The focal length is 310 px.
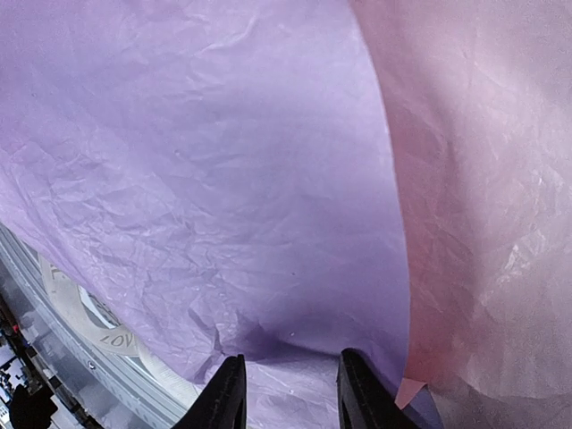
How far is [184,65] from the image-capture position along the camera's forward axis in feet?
0.256

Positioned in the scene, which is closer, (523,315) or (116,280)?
(523,315)

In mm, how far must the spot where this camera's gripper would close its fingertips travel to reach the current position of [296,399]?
28

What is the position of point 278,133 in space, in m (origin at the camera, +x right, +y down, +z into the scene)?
(-0.002, -0.020, 0.076)

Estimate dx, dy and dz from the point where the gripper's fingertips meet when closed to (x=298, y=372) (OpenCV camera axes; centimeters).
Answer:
(0.3, 0.6, 0.9)

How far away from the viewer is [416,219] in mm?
70

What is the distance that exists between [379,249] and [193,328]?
79 mm

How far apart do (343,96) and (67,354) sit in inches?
16.42

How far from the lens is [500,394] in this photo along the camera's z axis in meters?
0.073

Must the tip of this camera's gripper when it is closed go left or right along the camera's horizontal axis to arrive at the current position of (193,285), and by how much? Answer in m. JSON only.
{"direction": "left", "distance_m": 0.036}

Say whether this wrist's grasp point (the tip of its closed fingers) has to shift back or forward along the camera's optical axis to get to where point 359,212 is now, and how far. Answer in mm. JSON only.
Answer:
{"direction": "back", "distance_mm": 19}

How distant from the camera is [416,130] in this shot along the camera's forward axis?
63 mm

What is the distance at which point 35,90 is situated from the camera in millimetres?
111

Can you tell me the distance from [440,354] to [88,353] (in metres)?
0.290

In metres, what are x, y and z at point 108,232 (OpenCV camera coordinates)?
(-0.076, 0.008, 0.114)

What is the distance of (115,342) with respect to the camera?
0.162 m

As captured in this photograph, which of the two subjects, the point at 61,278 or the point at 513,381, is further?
the point at 61,278

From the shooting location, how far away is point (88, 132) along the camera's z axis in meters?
0.107

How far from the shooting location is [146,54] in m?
0.082

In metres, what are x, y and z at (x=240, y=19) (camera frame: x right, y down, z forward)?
(-0.012, -0.050, 0.067)

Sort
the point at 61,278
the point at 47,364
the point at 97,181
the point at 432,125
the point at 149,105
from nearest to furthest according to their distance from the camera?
the point at 432,125, the point at 149,105, the point at 97,181, the point at 61,278, the point at 47,364

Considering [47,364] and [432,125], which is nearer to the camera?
[432,125]

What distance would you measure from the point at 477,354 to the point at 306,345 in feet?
0.184

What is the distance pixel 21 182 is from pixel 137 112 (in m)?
0.110

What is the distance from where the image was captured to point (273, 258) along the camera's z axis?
0.292 ft

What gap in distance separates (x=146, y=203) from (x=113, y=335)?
0.119 m

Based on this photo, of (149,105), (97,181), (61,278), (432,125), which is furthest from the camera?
(61,278)
